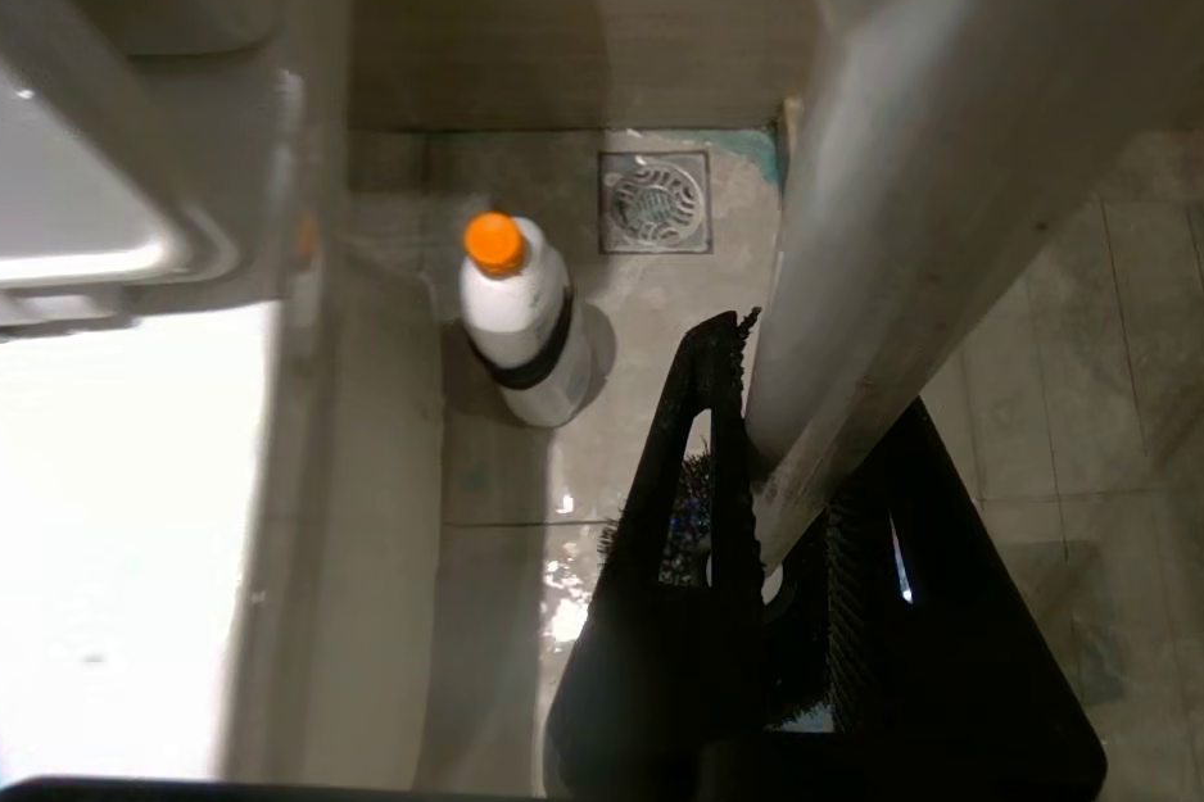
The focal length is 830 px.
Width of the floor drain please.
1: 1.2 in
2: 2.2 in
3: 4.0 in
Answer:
3: 4.0 in
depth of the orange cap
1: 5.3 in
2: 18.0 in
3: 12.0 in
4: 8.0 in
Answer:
2: 18.0 in
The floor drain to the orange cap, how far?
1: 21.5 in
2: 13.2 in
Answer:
2: 13.2 in
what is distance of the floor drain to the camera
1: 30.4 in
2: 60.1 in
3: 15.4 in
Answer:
1: 30.4 in
